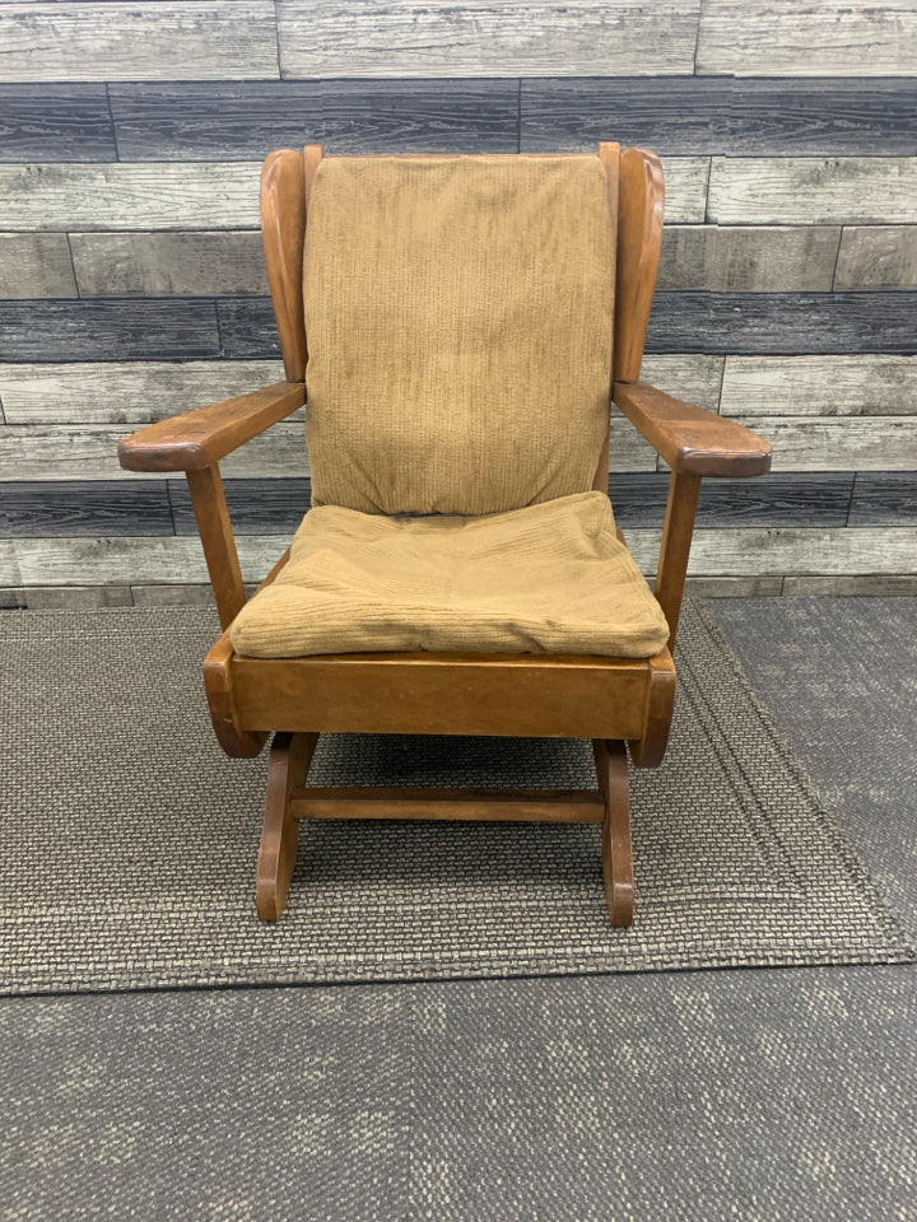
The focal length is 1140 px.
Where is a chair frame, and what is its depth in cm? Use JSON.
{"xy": [450, 677], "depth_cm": 88.7}
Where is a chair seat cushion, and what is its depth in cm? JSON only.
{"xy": [456, 587], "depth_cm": 96.5}
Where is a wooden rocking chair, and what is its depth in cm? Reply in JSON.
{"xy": [451, 481], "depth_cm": 113.0}
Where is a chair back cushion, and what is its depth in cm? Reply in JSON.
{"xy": [457, 331], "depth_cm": 112.5}
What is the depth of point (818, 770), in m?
1.164
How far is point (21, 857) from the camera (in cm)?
105.6
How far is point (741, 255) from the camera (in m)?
1.338
